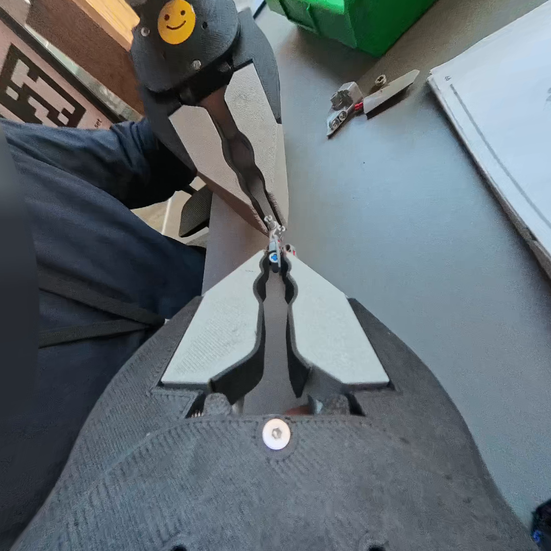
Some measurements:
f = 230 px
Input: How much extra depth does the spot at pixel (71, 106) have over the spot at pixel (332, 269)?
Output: 40.1 cm
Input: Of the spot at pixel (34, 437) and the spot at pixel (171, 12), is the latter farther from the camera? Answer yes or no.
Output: no
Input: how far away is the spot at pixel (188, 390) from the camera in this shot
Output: 6.2 cm
